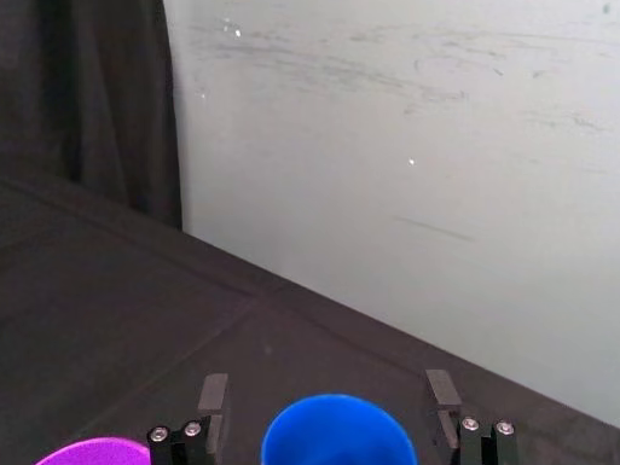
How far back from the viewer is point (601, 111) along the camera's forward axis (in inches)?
20.64

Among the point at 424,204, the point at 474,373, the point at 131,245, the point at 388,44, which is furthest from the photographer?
the point at 424,204

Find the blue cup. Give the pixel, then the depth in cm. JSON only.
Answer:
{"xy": [341, 445], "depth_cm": 23.4}

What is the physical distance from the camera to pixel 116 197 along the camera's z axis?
87.7 centimetres

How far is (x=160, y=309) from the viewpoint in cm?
41.8

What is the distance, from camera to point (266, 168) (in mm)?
822

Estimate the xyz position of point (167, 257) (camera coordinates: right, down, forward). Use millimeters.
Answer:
(-150, 27, 494)

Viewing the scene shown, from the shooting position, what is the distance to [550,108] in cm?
55.1

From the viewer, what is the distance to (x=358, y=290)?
2.650 ft

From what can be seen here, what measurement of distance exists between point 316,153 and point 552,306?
0.40 meters

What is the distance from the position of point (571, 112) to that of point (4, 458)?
61.0cm

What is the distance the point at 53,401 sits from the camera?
1.052 ft

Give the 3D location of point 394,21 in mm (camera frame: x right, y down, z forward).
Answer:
(107, -270, 613)

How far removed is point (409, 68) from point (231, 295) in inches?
15.13

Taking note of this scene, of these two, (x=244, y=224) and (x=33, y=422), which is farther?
(x=244, y=224)

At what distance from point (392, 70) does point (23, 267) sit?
1.635 feet

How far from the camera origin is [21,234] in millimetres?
519
